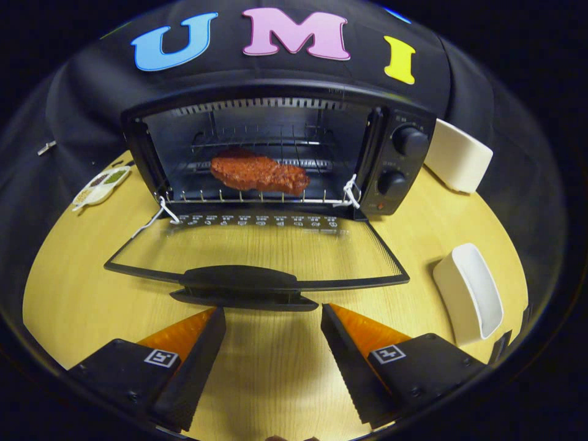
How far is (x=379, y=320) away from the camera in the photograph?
174 mm

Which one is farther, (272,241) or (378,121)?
(272,241)

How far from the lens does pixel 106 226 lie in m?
0.246

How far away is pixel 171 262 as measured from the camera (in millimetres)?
210

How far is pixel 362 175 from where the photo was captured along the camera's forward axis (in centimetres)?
22.1

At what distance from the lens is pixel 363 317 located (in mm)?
117

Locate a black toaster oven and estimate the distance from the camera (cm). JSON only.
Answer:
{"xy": [399, 165], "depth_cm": 20.5}

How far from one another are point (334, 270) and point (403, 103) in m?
0.224

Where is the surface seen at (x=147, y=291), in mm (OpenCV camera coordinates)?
(-171, 97, 177)

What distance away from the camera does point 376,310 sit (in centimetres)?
18.4

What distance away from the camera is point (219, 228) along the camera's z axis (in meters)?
0.256

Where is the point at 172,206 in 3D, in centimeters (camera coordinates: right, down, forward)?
(-15.4, -2.2, 22.2)

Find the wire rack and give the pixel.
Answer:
(252, 197)

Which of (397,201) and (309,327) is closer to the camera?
(309,327)

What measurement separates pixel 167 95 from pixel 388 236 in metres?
0.326

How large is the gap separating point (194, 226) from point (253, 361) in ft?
0.692

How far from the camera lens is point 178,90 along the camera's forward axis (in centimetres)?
12.0

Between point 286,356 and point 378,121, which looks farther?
point 378,121

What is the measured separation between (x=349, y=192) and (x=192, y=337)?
0.224 m
